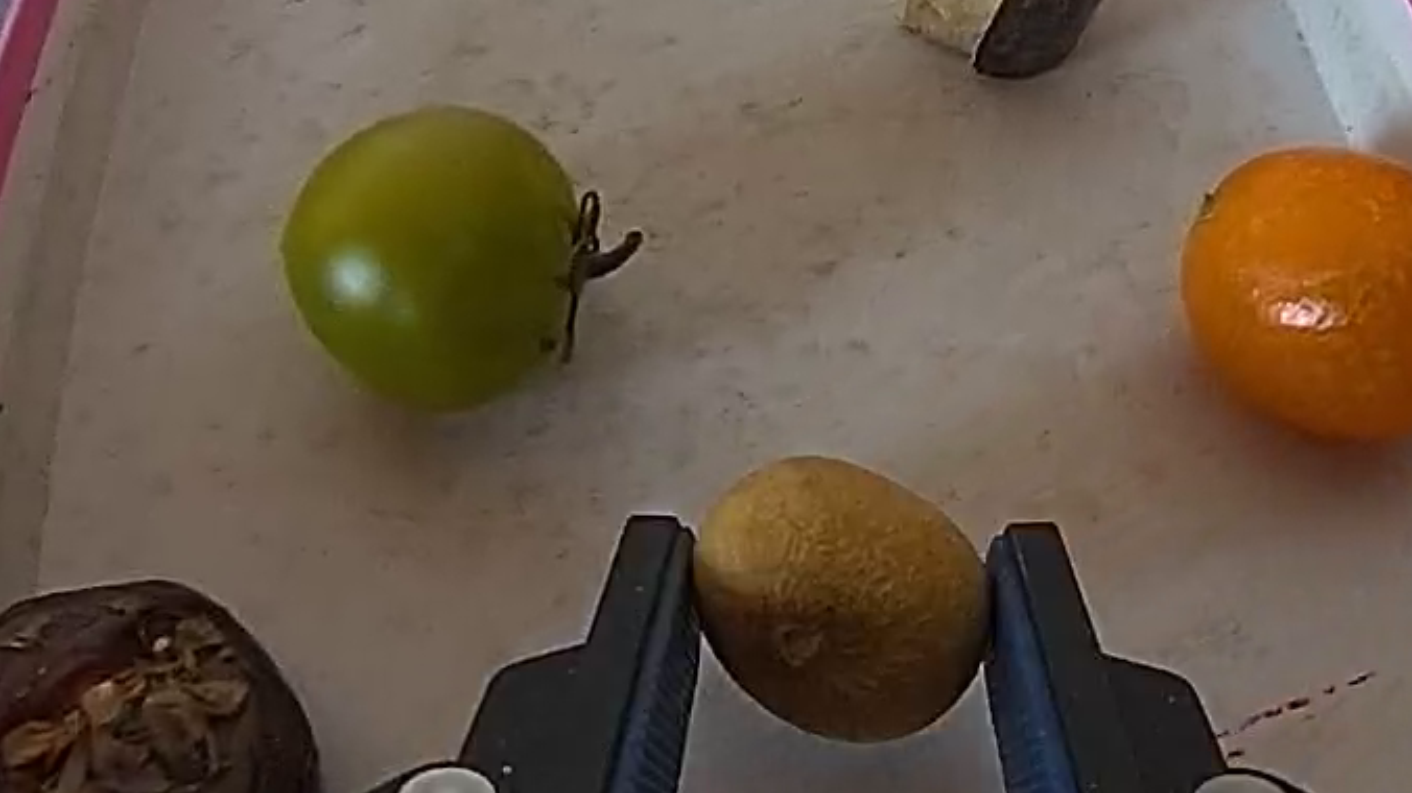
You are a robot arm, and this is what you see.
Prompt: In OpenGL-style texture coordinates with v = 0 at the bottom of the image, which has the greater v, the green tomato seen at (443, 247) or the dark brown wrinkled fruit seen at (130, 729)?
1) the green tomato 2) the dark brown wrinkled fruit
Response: 1) the green tomato

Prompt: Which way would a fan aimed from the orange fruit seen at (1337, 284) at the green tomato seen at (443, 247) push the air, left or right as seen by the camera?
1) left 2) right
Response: 1) left

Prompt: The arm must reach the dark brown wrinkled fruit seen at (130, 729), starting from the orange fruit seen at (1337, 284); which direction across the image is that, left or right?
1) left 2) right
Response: 1) left

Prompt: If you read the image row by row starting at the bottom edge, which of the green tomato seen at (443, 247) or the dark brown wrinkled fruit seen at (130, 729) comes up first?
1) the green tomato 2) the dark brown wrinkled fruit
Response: 2) the dark brown wrinkled fruit

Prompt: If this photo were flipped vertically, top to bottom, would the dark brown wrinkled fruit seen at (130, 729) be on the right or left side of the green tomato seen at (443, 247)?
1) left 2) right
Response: 1) left

